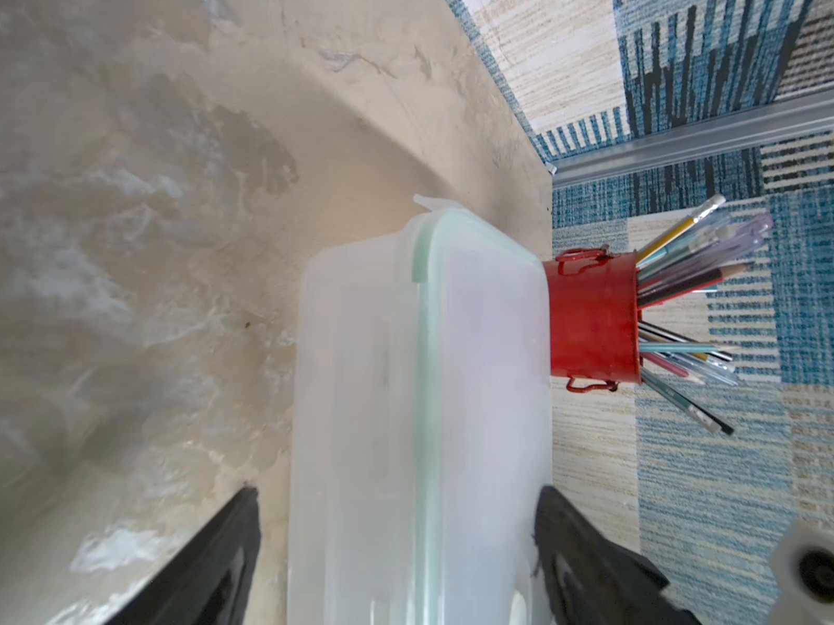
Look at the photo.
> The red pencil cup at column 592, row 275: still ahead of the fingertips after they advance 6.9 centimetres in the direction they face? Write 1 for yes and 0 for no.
1
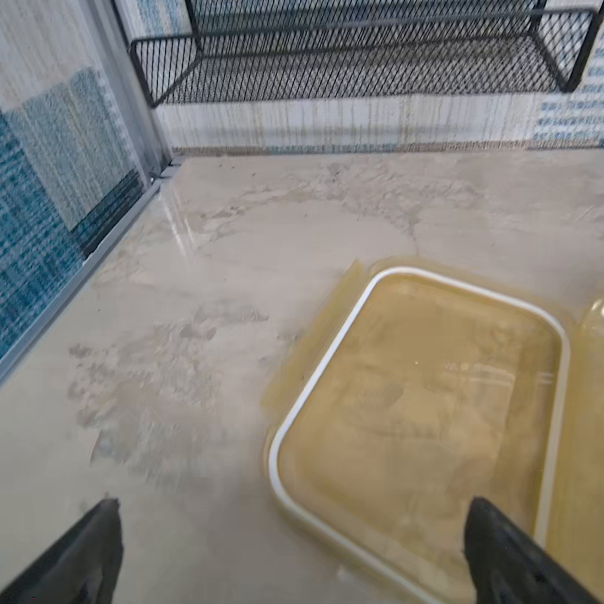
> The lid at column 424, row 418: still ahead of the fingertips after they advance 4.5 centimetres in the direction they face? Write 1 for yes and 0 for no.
1
